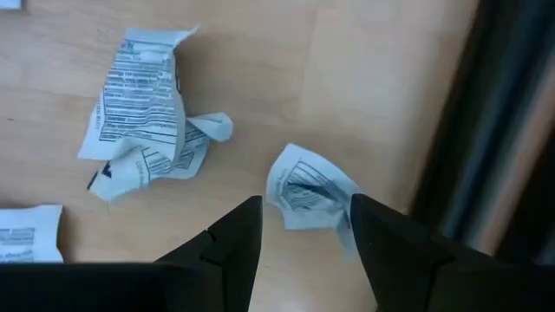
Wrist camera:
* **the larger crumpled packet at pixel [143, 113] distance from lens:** 99 millimeters.
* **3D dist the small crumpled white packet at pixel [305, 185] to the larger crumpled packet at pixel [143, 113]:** 66 millimeters.
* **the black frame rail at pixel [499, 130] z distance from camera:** 109 millimeters.
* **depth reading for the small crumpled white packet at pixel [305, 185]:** 112 millimeters.
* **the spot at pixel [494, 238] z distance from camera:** 140 millimeters.
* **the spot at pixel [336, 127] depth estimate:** 119 millimeters.
